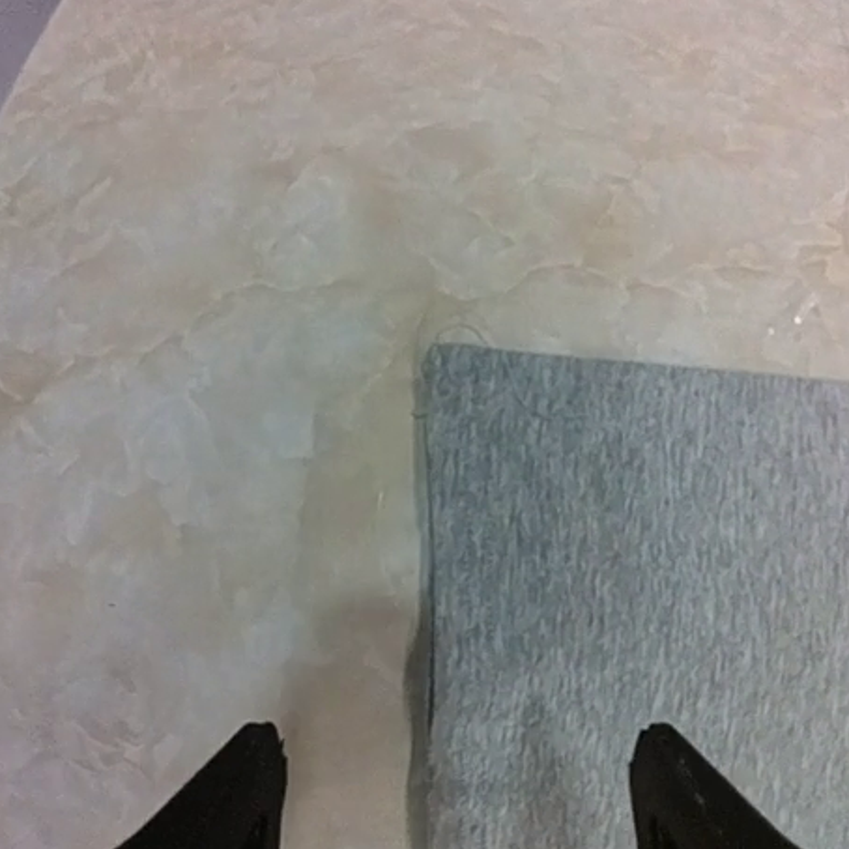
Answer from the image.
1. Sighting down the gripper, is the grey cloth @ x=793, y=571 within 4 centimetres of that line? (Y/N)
N
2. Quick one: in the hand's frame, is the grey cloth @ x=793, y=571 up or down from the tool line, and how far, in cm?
2.9 down
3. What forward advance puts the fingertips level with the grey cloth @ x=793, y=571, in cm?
8.3
